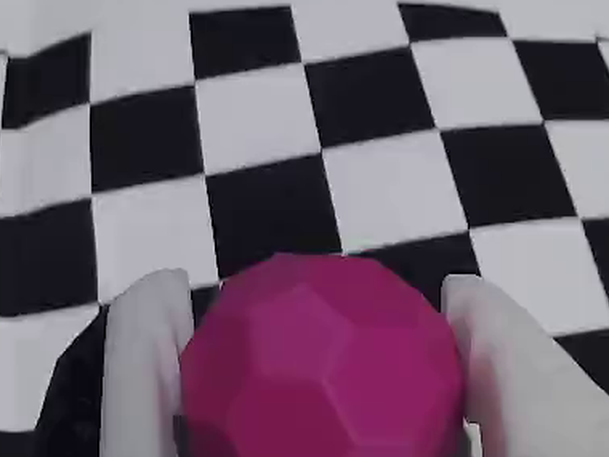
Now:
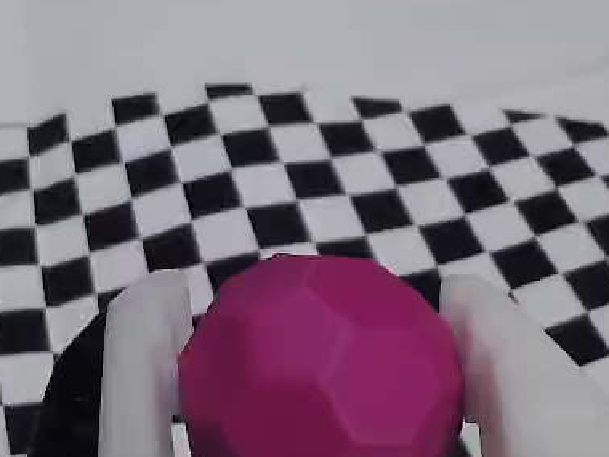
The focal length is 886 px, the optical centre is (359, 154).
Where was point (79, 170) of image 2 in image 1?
[101, 181]
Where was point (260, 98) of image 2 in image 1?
[518, 50]
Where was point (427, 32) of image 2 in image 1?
out of view
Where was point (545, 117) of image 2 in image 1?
out of view
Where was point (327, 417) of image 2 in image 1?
moved
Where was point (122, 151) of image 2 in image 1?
[204, 144]
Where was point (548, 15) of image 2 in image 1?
out of view
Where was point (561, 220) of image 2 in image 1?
out of view
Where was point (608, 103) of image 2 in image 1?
out of view
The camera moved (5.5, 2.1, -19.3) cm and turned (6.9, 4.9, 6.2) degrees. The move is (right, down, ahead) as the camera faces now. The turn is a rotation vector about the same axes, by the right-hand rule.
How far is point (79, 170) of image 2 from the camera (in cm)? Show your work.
Same point in image 1: (101, 181)
Lens distortion: too large to triangulate
Depth by eye ≈ 33.3 cm
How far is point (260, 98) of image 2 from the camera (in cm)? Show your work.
Same point in image 1: (518, 50)
Lens distortion: small
Corrected for the turn = (518, 50) rotated by (-6.9, -4.9, -6.2) degrees = (434, 145)
Parallax in x = 434 − 260 = 174 px
Pixels from centre = 434 − 359 = 75 px
Depth = (focal length × move right − pixels from centre × move ahead) / parallax = (886 × 5.5 − 75 × (-19.3)) / 174 = (4873 − (-1447.5)) / 174 = 6320.5 / 174 = 36.3 cm
